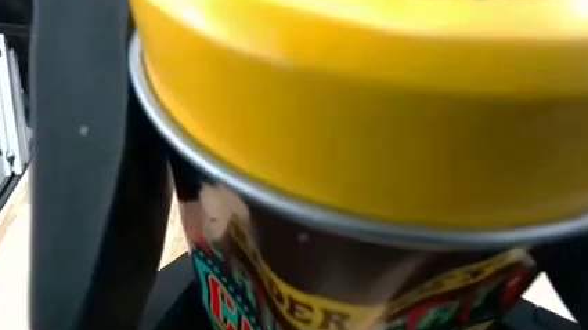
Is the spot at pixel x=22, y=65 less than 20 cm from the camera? No.
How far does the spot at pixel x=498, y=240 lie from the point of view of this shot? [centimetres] 4.1 cm.
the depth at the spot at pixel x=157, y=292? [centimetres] 7.7 cm.
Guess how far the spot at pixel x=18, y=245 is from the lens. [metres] 0.368 m.
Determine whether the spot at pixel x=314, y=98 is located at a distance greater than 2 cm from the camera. Yes.
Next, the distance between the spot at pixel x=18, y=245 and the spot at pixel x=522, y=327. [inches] 16.0 in.
